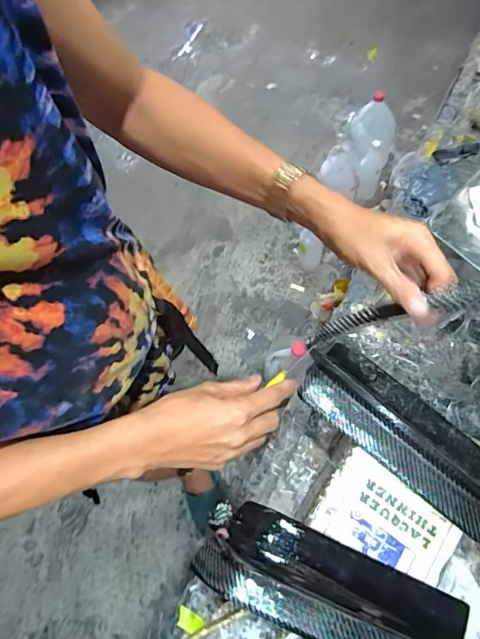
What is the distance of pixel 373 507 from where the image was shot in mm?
491

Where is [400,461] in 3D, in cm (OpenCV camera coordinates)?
(18.7, 15.9, 49.3)

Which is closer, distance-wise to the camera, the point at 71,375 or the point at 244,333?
the point at 71,375

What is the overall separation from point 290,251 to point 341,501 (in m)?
1.152

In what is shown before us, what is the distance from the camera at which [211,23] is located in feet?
6.598

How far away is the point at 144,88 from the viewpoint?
15.63 inches

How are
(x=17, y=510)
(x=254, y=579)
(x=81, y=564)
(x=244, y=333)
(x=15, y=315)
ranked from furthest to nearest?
1. (x=244, y=333)
2. (x=81, y=564)
3. (x=254, y=579)
4. (x=17, y=510)
5. (x=15, y=315)

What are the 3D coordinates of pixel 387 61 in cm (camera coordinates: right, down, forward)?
(72.4, -125.7, 197.4)

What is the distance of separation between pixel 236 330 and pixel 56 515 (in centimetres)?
70.7

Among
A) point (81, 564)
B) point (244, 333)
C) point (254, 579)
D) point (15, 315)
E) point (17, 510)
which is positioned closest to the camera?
point (15, 315)

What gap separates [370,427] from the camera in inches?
19.88

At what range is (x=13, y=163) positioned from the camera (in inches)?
11.03

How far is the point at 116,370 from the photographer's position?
18.75 inches

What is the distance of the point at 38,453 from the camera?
388 mm

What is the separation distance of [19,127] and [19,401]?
0.204 metres

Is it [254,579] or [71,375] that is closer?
[71,375]

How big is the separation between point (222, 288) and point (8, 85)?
128.6 cm

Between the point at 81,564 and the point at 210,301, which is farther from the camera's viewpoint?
the point at 210,301

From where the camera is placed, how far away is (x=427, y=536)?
0.473 m

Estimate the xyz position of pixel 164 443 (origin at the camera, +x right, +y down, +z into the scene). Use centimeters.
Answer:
(-5.9, 10.3, 40.0)

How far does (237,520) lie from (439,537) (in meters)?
0.222

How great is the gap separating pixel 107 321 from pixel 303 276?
116.5 cm

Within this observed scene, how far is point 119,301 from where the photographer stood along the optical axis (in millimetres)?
449
